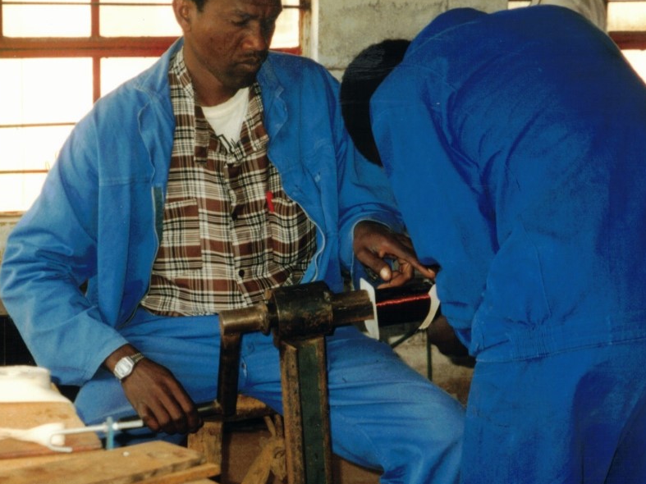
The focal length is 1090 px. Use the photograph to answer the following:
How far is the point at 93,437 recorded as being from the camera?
5.36 feet

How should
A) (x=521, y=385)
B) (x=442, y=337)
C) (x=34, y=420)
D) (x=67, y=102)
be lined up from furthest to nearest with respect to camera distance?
(x=67, y=102), (x=442, y=337), (x=521, y=385), (x=34, y=420)

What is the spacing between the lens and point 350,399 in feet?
9.00

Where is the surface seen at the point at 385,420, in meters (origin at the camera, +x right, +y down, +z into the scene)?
(0.15, 0.44, 2.68)

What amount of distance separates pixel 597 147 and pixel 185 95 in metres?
1.30

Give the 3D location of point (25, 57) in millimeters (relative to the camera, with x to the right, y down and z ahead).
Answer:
(-1190, -738, 4391)

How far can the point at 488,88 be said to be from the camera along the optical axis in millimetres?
2130

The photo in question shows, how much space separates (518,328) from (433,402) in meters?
0.66

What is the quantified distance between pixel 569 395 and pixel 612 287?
22 cm

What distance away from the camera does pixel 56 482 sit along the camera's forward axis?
1419mm

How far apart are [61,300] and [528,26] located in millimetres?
1331

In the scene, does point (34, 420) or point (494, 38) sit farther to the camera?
point (494, 38)

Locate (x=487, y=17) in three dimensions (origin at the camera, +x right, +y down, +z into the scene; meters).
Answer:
(0.34, -0.46, 2.23)

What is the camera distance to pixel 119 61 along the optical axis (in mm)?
4509

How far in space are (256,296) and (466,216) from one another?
92cm

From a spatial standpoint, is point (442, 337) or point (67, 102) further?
point (67, 102)

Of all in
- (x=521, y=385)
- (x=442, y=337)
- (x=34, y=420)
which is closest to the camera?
(x=34, y=420)

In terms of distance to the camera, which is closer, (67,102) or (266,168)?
(266,168)

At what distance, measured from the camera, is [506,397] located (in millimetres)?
2111

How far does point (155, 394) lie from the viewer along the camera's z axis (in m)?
2.55

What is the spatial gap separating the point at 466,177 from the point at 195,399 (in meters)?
1.07

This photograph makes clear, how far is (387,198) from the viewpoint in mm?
3081

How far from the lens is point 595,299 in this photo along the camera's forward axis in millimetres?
2021
